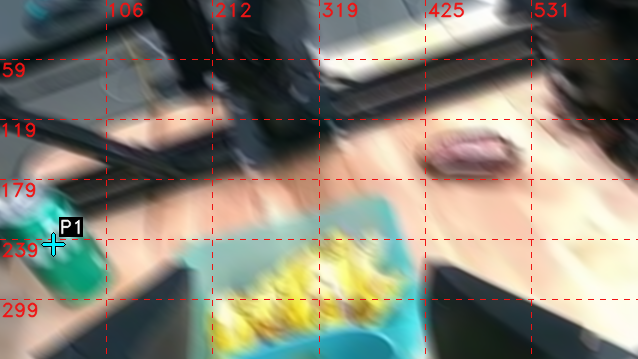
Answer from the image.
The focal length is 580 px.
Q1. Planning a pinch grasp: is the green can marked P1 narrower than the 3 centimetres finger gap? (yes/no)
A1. No

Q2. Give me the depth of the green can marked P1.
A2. Around 51.7 centimetres

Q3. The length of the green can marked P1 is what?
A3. Around 13.1 centimetres

